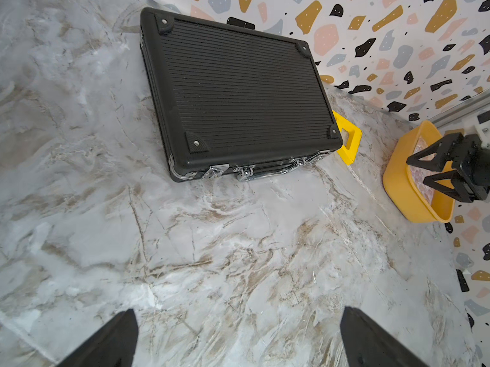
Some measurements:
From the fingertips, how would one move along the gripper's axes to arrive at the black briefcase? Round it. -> It needs 0 inches to the right, 2 inches up and 9 inches forward.
